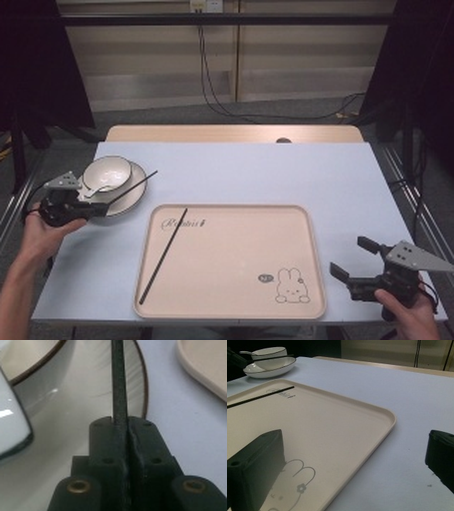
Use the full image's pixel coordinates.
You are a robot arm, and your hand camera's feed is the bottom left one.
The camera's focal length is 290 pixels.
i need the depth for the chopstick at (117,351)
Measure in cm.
11.3 centimeters.
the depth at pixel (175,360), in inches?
7.9 inches.
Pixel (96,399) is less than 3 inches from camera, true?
No.
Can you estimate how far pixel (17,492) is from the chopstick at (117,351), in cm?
8.4 centimeters.
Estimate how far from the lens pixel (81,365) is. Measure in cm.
17.8 centimeters.
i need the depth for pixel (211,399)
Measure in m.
0.190 meters.
